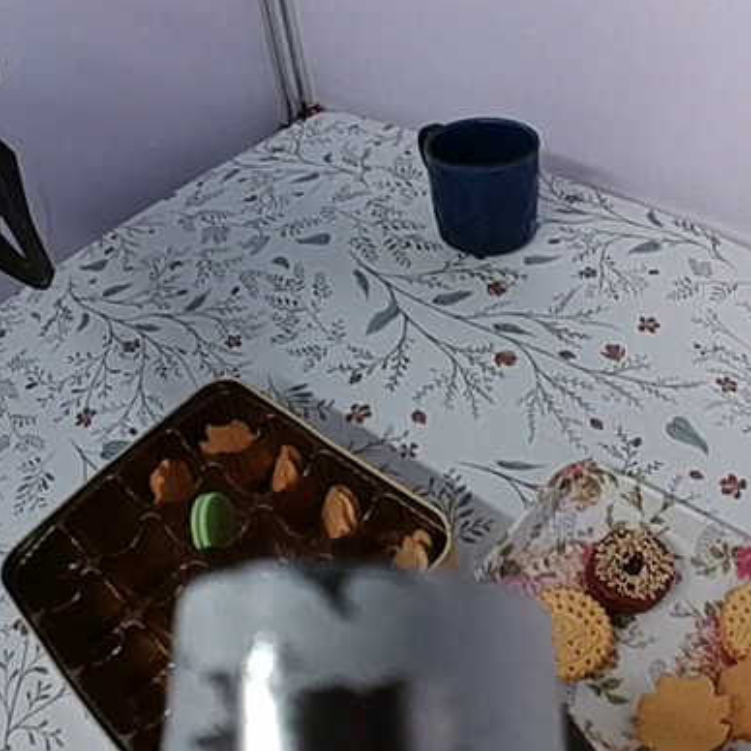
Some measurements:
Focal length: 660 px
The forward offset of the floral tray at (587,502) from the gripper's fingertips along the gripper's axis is 22.1 centimeters.
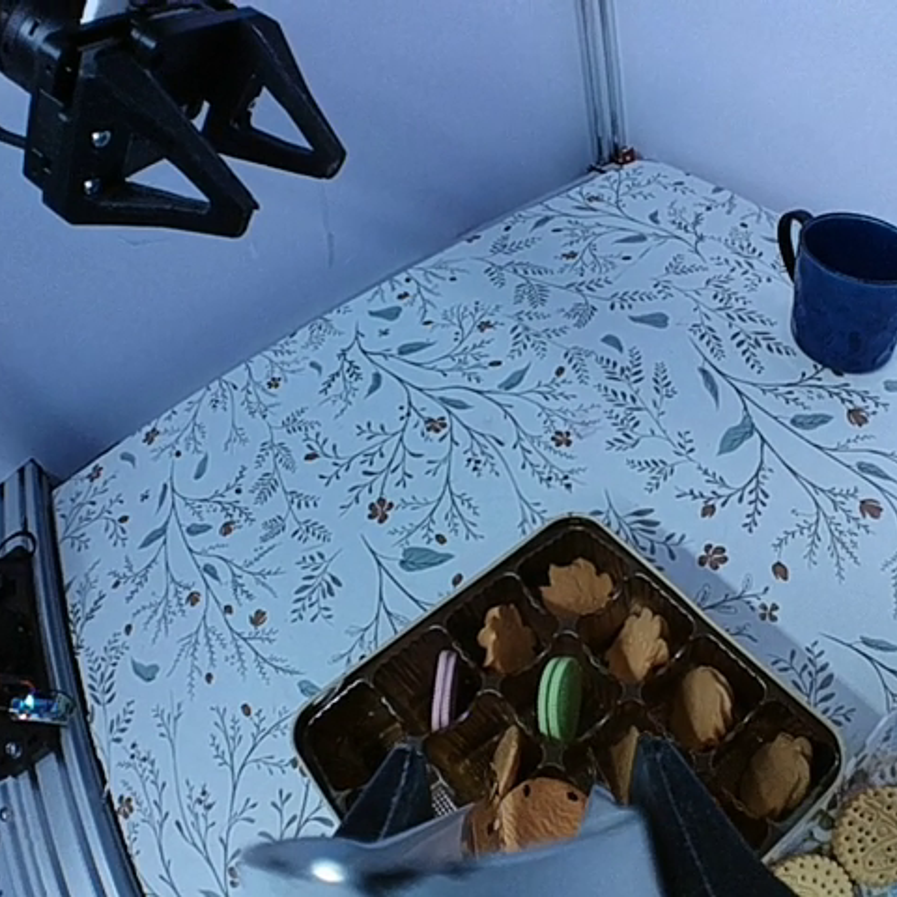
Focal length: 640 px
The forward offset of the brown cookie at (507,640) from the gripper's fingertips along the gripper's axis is 16.1 centimeters.
